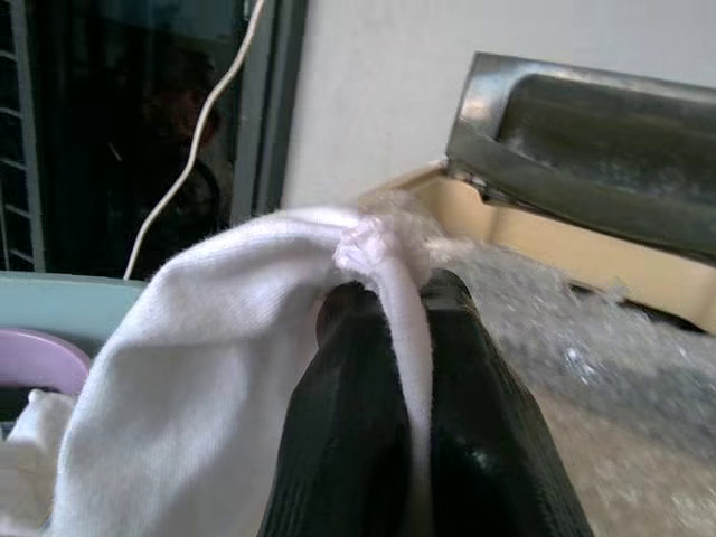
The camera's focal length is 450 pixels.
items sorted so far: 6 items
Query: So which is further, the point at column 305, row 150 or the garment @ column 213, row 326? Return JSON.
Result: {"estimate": "point at column 305, row 150"}
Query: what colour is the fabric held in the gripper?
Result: the fabric in the gripper is white.
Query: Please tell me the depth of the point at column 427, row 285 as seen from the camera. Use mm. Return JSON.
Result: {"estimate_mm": 75}
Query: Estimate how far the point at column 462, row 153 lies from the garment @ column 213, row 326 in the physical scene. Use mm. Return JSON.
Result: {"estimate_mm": 563}
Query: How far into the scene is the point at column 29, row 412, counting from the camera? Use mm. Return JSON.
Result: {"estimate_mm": 431}
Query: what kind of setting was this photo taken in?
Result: a cluttered spot by a wall and dark glass
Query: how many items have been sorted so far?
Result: 6 items
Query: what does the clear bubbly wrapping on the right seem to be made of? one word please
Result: plastic
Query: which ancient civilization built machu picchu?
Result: the inca
